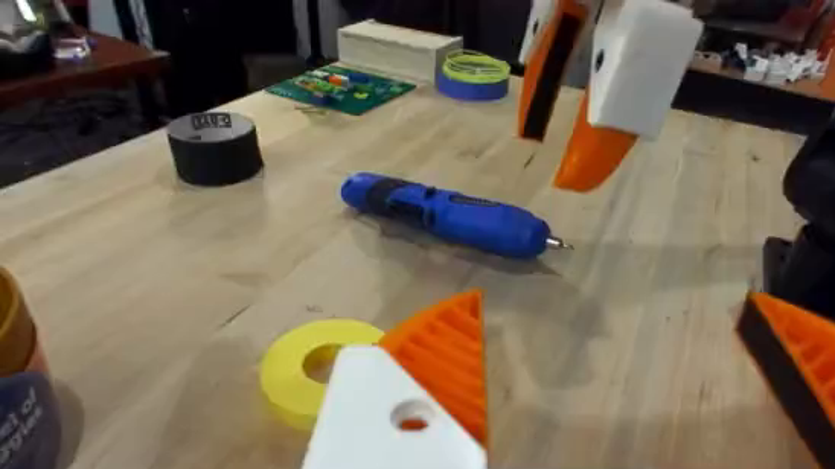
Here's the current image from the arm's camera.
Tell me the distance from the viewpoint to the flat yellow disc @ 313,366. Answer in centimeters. 37.4 centimeters
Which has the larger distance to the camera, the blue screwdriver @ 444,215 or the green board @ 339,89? The green board
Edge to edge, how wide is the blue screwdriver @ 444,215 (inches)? 1.8 inches
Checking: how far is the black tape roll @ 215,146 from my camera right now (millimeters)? 550 millimeters
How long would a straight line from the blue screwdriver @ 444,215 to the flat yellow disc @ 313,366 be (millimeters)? 189 millimeters
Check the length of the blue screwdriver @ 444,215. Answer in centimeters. 21.9 centimeters
